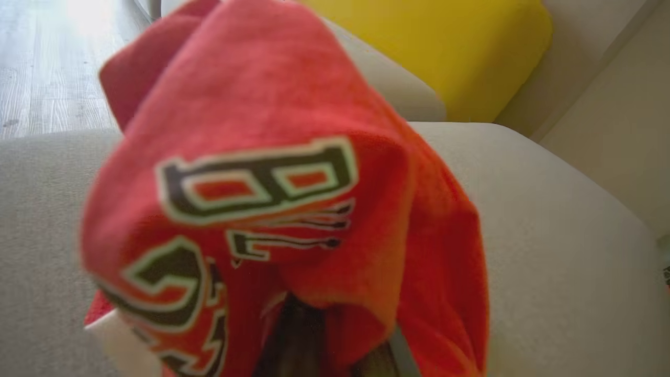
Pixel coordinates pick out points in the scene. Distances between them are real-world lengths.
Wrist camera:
What is the direct line distance between the spot at pixel <399, 19> and the spot at pixel <115, 14>?
approx 142.3 cm
Find the distance between the spot at pixel <476, 29> and the camera.
Its depth is about 69.0 cm.
Which is nearest the camera out of the spot at pixel <399, 19> and the spot at pixel <115, 14>?
The spot at pixel <399, 19>.
Based on this photo, what's the distance between the spot at pixel <488, 20> and the spot at pixel <476, 29>?
About 3.3 cm.
